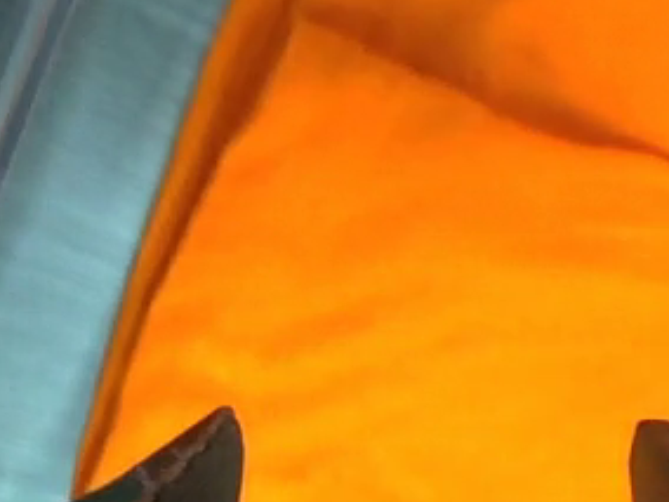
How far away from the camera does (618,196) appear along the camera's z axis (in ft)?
0.631

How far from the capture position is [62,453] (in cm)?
22.2

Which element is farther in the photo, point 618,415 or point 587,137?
point 618,415

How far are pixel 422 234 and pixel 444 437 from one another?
58 mm

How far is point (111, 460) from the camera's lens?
0.718ft

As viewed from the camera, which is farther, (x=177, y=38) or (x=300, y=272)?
(x=300, y=272)

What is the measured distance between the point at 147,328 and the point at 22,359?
0.092 feet

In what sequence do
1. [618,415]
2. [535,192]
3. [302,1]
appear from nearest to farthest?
1. [302,1]
2. [535,192]
3. [618,415]

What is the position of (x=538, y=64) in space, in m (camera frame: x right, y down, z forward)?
(0.039, -0.036, 0.177)

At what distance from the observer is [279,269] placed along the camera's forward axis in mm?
198

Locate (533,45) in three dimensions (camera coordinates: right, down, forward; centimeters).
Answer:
(3.8, -3.9, 17.5)

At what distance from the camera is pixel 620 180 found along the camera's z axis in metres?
0.190

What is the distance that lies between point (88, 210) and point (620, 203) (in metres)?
0.109

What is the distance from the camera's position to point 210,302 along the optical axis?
0.661 feet

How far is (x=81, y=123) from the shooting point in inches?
7.11

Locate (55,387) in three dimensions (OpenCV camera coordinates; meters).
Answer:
(-0.061, 0.030, 0.212)

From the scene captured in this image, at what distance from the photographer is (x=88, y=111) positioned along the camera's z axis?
179 mm

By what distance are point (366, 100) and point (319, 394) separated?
0.072 m

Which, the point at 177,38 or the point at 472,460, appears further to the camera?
the point at 472,460

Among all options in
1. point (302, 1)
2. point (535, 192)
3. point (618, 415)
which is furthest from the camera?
point (618, 415)

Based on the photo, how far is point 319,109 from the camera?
0.180 m

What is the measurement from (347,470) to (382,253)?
0.206 ft

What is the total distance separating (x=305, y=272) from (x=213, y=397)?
0.129ft
